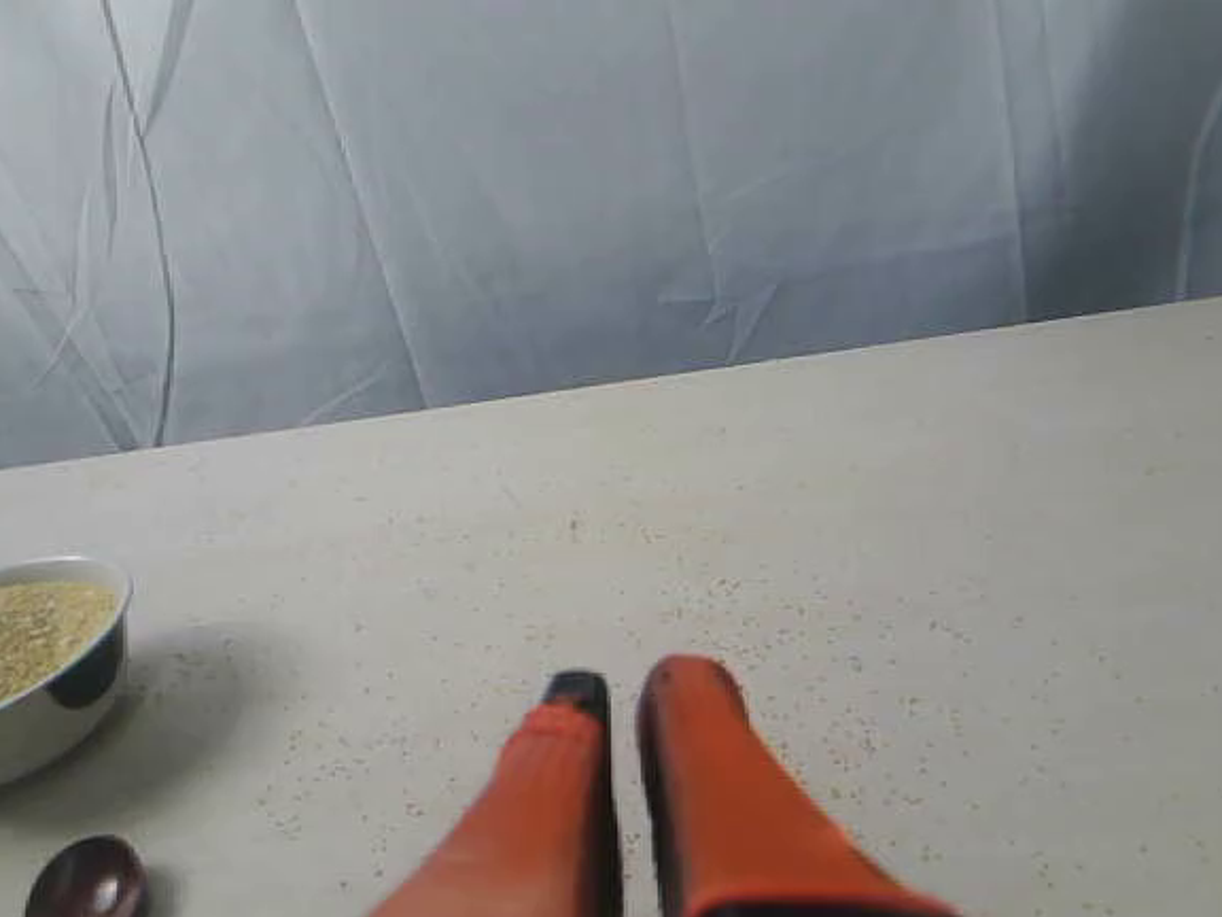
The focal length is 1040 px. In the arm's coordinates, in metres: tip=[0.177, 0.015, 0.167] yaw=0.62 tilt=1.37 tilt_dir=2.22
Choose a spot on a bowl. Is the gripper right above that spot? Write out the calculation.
Bowl: pixel (30, 669)
Spot straight below the gripper: below the picture
Gap right in the picture ≈ -0.283 m
Gap up in the picture ≈ 0.261 m
Picture right, in the arm's axes = (cos(yaw), sin(yaw)) = (cos(0.62), sin(0.62)) = (0.814, 0.581)
Picture up, in the arm's axes = (-sin(yaw), cos(yaw)) = (-0.581, 0.814)
Move = gap right × picture right + gap up × picture up = -0.283 × (0.814, 0.581) + 0.261 × (-0.581, 0.814) = (-0.382, 0.048) m
Goal = tip + move = (0.177, 0.015) + (-0.382, 0.048) = (-0.205, 0.063) m
Length of the move = √((-0.382)² + 0.048²) = 0.385 m
Lined up (within 0.02 m)? 0.385 ≥ 0.02, so no
